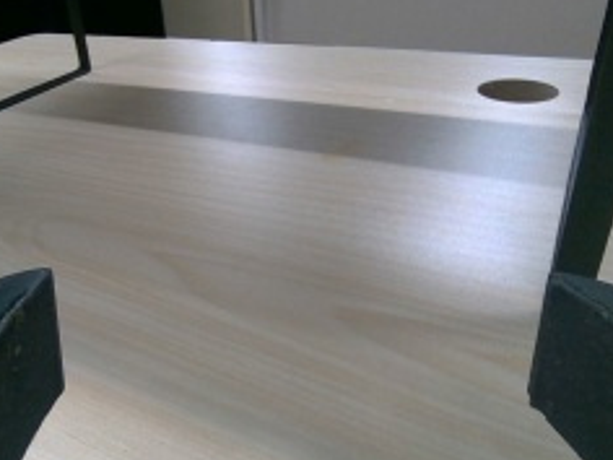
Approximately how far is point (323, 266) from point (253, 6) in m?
1.388

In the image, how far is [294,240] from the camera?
1.093 feet

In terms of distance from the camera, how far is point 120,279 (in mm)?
297

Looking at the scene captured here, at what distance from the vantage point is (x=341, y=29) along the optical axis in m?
1.491

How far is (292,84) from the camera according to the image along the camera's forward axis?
0.582 metres

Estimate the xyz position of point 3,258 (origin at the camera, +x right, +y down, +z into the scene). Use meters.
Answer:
(-0.183, 0.017, 0.322)

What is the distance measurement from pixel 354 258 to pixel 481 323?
0.253ft

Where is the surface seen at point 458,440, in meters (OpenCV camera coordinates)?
(0.055, 0.078, 0.212)

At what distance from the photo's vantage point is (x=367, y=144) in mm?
451

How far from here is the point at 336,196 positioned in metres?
0.379

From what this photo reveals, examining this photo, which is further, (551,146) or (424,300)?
(551,146)

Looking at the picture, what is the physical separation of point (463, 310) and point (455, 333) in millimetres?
17

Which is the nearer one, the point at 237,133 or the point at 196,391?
the point at 196,391

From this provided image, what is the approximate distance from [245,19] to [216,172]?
128.6 cm

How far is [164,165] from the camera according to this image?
42.1 cm

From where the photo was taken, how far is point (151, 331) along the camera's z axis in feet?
0.867

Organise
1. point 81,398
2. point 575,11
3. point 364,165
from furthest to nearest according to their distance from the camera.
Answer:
point 575,11, point 364,165, point 81,398

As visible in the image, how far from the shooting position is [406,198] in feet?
1.225

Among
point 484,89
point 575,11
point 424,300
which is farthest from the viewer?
point 575,11

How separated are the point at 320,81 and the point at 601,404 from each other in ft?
1.732

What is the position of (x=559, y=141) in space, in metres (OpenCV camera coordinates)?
(0.183, -0.064, 0.440)

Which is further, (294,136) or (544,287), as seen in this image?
(294,136)

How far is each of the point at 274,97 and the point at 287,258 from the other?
0.273 metres
